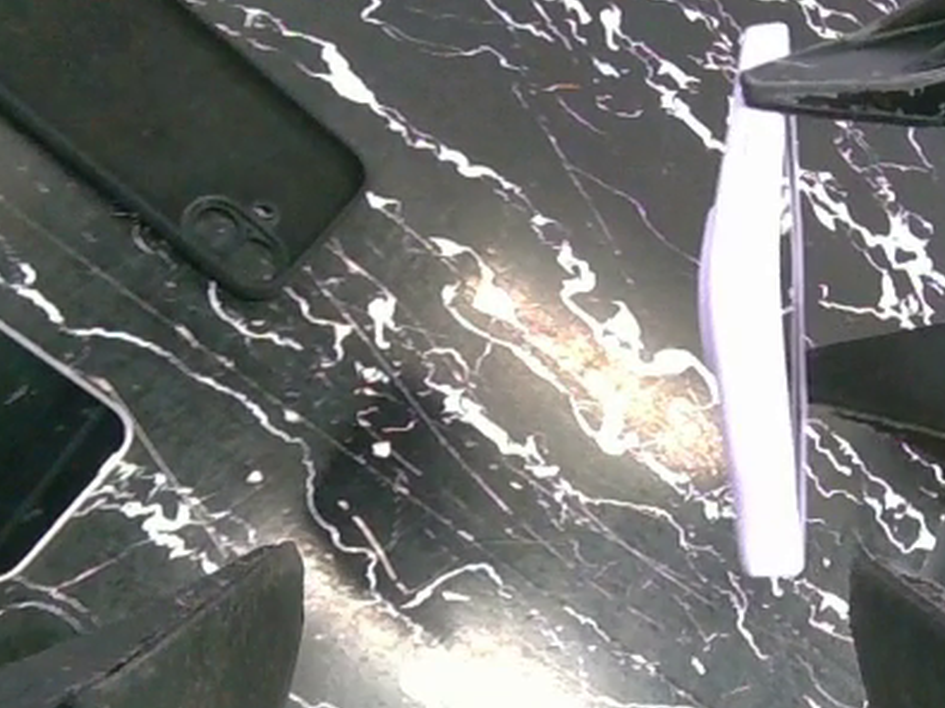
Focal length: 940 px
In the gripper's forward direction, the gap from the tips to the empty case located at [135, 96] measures 239 millimeters.
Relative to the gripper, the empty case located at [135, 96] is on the left.
